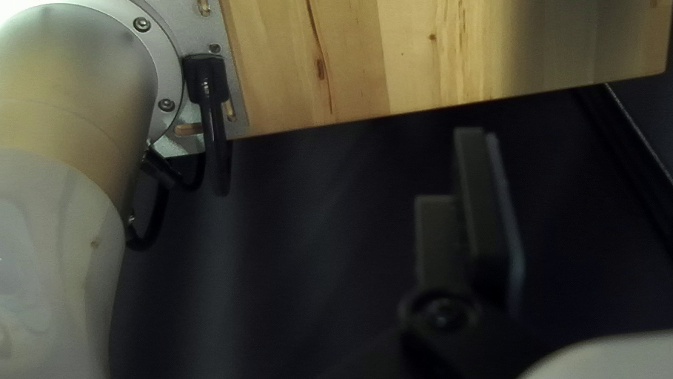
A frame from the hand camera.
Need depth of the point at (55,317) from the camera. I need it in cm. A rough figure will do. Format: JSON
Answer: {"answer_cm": 29}
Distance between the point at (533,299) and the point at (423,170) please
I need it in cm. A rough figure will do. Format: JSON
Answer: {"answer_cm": 17}
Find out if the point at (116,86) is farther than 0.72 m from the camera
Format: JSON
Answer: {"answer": false}
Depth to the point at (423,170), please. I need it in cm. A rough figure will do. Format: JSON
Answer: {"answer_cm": 76}
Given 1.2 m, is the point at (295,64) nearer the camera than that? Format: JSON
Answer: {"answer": true}
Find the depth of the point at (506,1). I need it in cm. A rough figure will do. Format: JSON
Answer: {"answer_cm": 48}
